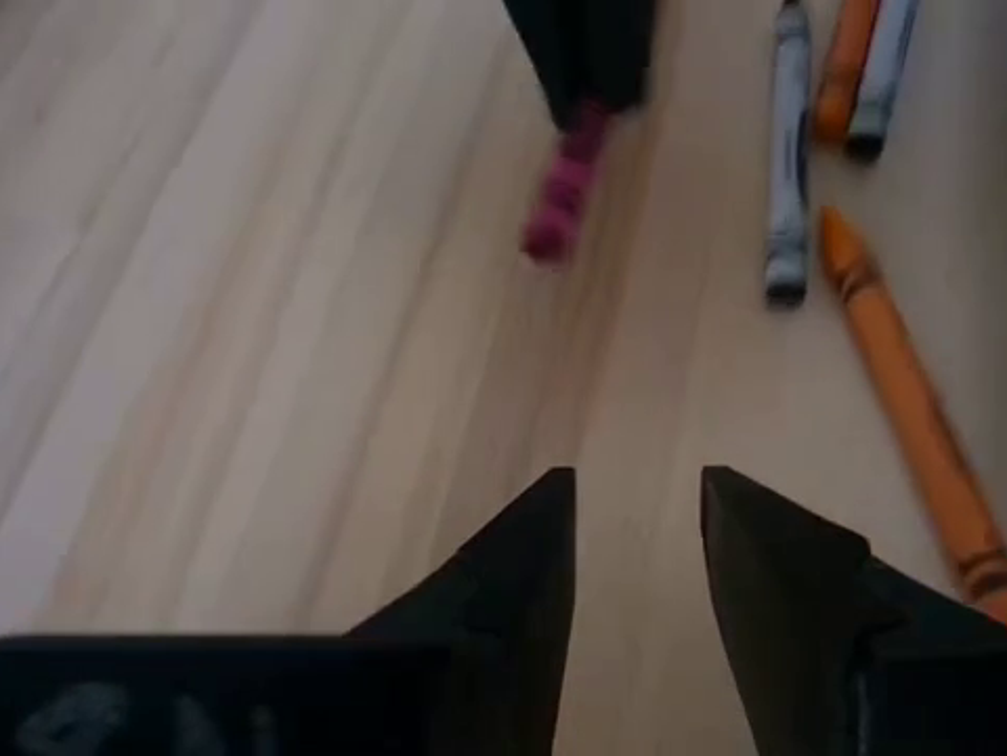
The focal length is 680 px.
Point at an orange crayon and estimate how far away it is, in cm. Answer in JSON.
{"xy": [917, 412], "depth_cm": 12.8}
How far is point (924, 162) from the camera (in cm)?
15.2
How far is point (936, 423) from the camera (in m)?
0.126
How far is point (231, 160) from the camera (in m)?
0.197
